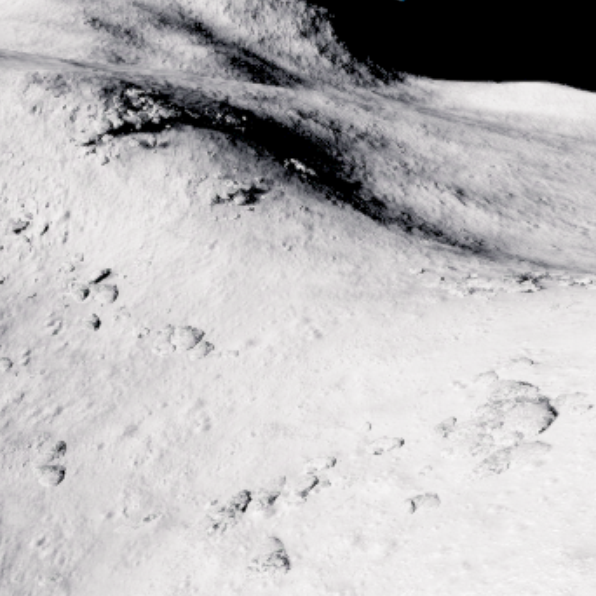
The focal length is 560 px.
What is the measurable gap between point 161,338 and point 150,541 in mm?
17115

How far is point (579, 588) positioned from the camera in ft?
27.4

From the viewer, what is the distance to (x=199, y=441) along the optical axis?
22936mm

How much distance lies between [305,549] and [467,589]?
510 cm

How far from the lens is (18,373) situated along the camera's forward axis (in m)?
31.6

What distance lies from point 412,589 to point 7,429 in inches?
898

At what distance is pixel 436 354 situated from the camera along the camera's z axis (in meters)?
22.8

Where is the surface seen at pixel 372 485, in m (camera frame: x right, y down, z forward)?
(2.12, 5.39, 15.38)

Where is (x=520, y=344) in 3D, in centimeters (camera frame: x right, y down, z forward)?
(838, 181, 2061)

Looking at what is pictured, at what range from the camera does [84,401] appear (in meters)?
28.3

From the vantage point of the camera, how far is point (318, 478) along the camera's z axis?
17279 millimetres

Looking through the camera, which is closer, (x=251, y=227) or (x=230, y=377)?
(x=230, y=377)

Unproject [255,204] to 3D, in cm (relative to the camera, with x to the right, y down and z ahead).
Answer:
(-344, -738, 4693)

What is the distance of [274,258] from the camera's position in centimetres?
3969

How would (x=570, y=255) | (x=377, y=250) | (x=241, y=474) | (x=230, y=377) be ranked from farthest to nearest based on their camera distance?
(x=570, y=255)
(x=377, y=250)
(x=230, y=377)
(x=241, y=474)

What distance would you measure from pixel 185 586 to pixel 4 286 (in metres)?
31.9

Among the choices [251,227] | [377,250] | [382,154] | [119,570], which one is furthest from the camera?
[382,154]

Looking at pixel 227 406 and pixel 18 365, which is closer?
pixel 227 406

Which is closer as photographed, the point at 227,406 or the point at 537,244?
the point at 227,406

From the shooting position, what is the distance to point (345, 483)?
16.0m

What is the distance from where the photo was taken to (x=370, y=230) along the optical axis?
4549cm

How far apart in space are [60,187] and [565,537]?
4580 cm

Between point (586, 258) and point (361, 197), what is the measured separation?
21454 mm
